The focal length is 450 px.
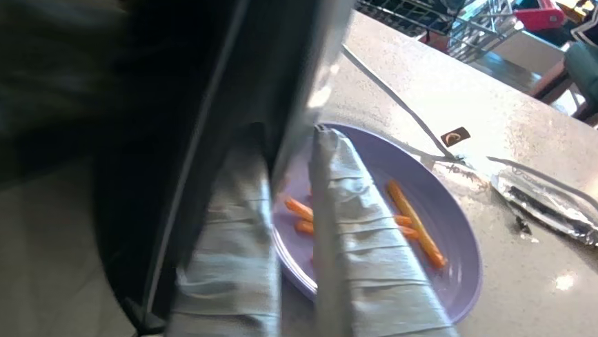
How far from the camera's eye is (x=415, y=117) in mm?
496

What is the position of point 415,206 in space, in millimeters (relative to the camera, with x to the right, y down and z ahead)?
(103, 34, 417)

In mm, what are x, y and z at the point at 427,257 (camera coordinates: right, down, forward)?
(104, 73, 383)

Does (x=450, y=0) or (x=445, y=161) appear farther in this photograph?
(x=450, y=0)

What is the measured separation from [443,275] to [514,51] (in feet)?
7.804

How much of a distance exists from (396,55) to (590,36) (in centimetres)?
187.8

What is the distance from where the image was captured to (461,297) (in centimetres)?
34.5

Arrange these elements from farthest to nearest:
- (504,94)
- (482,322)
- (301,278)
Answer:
(504,94) → (482,322) → (301,278)

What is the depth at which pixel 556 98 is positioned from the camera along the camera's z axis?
206.3cm

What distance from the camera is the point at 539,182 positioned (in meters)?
0.527

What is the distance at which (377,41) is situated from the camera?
0.612m

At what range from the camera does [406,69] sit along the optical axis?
1.928ft

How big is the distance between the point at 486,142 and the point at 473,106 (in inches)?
2.71

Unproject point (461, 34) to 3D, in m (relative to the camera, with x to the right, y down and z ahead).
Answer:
(0.368, -0.309, 1.067)

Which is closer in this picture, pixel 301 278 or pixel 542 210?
pixel 301 278

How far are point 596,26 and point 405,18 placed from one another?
1.439 metres

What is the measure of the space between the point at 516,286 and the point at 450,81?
0.973 feet

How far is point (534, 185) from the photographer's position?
0.513 metres

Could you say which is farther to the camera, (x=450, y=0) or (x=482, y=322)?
(x=450, y=0)

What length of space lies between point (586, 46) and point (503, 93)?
1.667m

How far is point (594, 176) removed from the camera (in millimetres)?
597

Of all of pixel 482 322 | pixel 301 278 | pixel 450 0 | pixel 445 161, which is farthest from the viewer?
pixel 450 0

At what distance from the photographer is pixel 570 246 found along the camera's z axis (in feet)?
1.580
